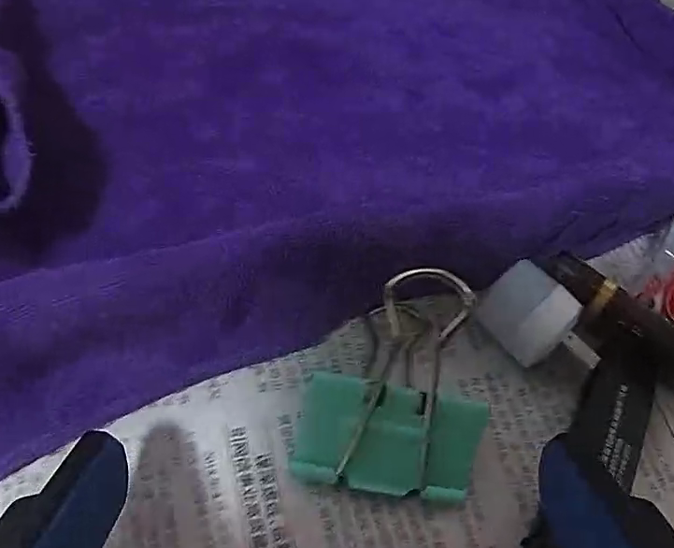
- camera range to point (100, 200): 16.4 centimeters
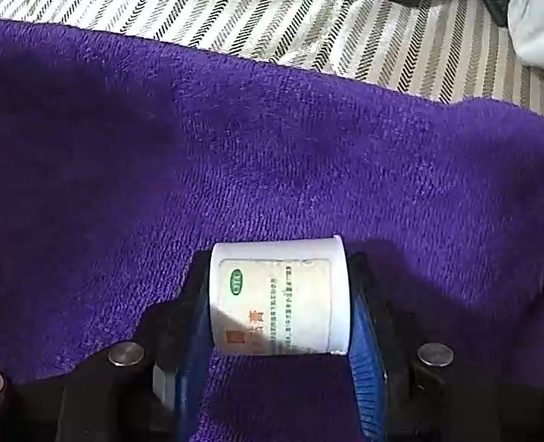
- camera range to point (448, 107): 11.0 centimeters
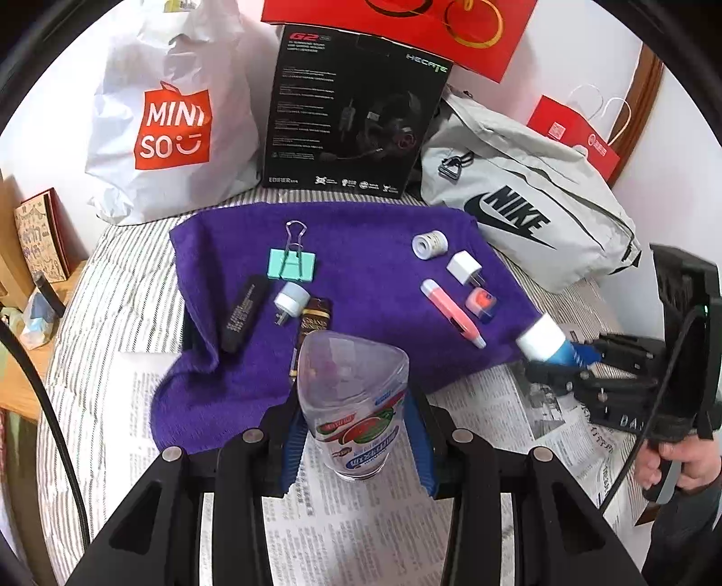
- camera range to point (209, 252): 22.8 centimeters
